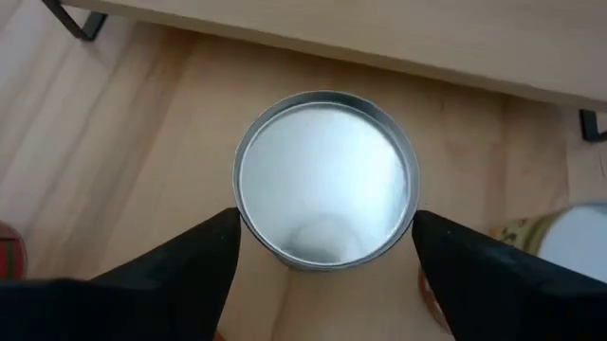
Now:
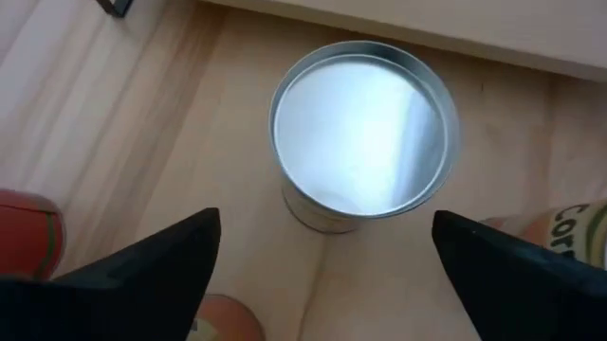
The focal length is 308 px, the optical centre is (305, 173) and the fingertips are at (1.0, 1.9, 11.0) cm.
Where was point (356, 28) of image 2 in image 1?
[320, 54]
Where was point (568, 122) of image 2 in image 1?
[521, 139]
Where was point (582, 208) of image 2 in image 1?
[522, 223]
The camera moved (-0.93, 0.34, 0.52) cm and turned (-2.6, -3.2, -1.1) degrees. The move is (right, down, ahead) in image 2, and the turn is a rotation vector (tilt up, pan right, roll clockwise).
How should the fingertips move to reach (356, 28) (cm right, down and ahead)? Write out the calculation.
Same point in image 1: (320, 54)
Lens distortion: small
Without the rotation = (320, 54) rotated by (2.6, 3.2, 1.1) degrees = (340, 38)
Parallax in x = 340 − 356 = -16 px
Pixels from centre = 340 − 305 = 35 px
Depth = (focal length × move right − pixels from centre × move ahead) ÷ parallax = (308 × (-0.93) − 35 × 0.52) ÷ (-16) = (-286.44 − 18.2) ÷ (-16) = -304.64 ÷ (-16) = 19.0 cm
Right of the camera = (x − centre x) × depth ÷ focal length = (356 − 305) × 19.0 ÷ 308 = 3.1 cm
Down from the camera = (y − centre y) × depth ÷ focal length = (28 − 173) × 19.0 ÷ 308 = -8.9 cm
From the fingertips = (right, down, depth) − fingertips = (3.1, -8.9, 19.0) − (1.0, 1.9, 11.0) = (2.1, -10.8, 8.0) cm
Would the fingertips close on that exact spot? no
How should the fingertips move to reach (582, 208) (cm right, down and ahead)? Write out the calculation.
Same point in image 1: (522, 223)
Lens distortion: small
Without the rotation = (522, 223) rotated by (2.6, 3.2, 1.1) degrees = (546, 215)
Parallax in x = 546 − 582 = -36 px
Pixels from centre = 546 − 305 = 241 px
Depth = (focal length × move right − pixels from centre × move ahead) ÷ parallax = (308 × (-0.93) − 241 × 0.52) ÷ (-36) = (-286.44 − 125.32) ÷ (-36) = -411.76 ÷ (-36) = 11.4 cm
Right of the camera = (x − centre x) × depth ÷ focal length = (582 − 305) × 11.4 ÷ 308 = 10.3 cm
Down from the camera = (y − centre y) × depth ÷ focal length = (208 − 173) × 11.4 ÷ 308 = 1.3 cm
From the fingertips = (right, down, depth) − fingertips = (10.3, 1.3, 11.4) − (1.0, 1.9, 11.0) = (9.3, -0.6, 0.4) cm
Would the fingertips close on that exact spot? no
